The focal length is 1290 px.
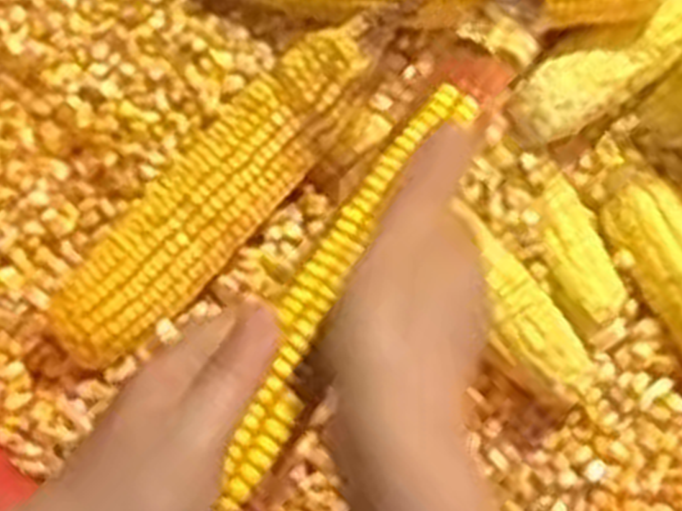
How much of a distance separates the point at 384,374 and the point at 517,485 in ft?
0.844

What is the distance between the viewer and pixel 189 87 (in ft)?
2.184

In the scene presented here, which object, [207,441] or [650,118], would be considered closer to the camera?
[207,441]

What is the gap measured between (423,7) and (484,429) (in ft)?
0.702

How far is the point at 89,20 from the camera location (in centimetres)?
67.6

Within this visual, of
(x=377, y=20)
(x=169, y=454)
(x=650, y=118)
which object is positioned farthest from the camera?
(x=650, y=118)

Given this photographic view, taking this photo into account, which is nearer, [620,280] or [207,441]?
[207,441]

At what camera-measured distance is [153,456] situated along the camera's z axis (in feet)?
1.382

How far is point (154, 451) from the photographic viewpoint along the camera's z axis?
0.422 metres

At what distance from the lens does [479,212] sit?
2.140ft

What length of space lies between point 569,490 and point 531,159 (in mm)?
167

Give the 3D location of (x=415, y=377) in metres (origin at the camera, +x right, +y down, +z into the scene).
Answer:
(0.024, 0.040, 0.424)

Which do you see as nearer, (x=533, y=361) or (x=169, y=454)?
(x=169, y=454)

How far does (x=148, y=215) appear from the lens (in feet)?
2.080

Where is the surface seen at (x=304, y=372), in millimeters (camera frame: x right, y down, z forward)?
(-13, 41, 450)

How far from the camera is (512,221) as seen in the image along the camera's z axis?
25.66 inches

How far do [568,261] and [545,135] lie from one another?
6.4 centimetres

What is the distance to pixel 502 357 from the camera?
2.090ft

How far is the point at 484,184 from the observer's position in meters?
0.653

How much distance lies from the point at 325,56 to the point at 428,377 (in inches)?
9.18

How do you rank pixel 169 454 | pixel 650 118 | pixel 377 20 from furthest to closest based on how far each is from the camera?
pixel 650 118 > pixel 377 20 > pixel 169 454

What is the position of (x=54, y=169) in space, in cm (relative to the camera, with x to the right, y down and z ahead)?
(-15.4, -4.6, 68.6)
